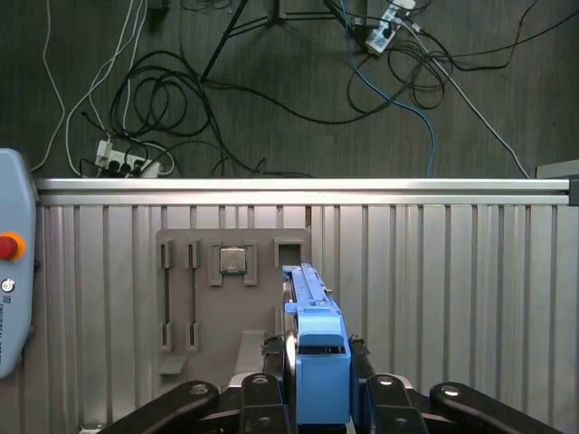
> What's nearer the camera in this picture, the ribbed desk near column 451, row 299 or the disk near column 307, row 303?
Closer: the disk
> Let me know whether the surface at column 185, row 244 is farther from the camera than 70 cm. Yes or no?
no
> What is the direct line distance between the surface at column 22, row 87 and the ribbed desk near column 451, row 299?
The distance is about 156.0 cm.
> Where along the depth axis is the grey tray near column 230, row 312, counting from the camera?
Maybe 49.0 cm.
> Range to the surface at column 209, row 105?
130.2 cm, roughly.
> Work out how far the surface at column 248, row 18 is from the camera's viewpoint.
It's about 130.3 cm away.
